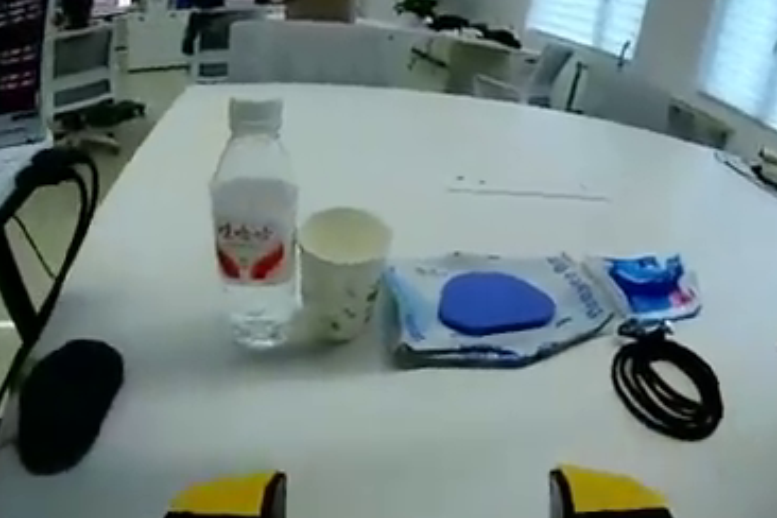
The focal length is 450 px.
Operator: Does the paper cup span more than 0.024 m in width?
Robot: yep
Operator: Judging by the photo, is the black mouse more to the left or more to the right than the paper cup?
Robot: left
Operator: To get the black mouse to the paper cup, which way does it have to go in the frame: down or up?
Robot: up
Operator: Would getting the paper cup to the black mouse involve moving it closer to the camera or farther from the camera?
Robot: closer
